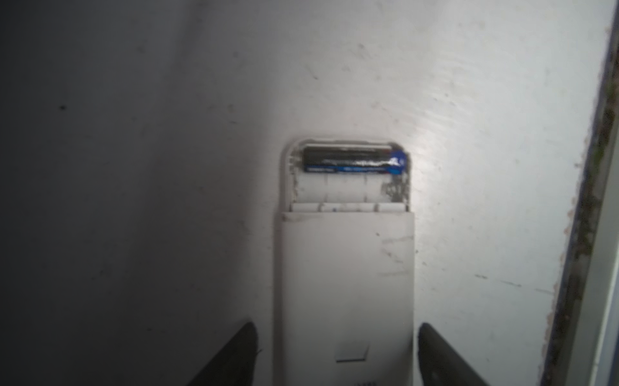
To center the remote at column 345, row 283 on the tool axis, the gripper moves 6 mm right and 26 mm up.
